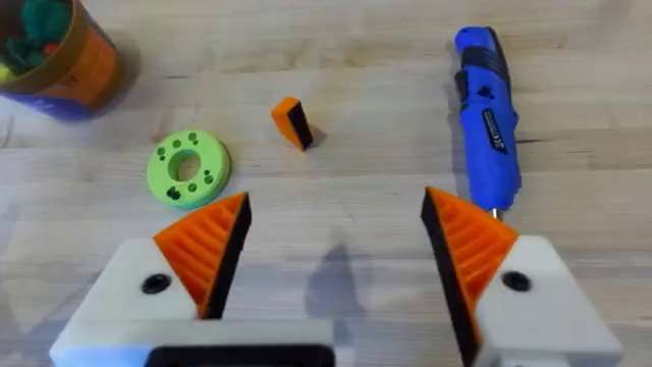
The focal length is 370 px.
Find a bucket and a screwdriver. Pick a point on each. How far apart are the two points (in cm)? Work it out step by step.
Bucket: pixel (68, 87), depth ≈ 40.9 cm
Screwdriver: pixel (487, 113), depth ≈ 36.5 cm
Gap in the image plane ≈ 44.3 cm
Depth gap = 40.9 - 36.5 = 4.4 cm
Total distance = √(gap in the image plane² + depth gap²) = √(44.3² + 4.4²) = 44.5 cm
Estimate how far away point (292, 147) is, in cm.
42.3
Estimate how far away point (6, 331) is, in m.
0.390
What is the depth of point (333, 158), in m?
0.413
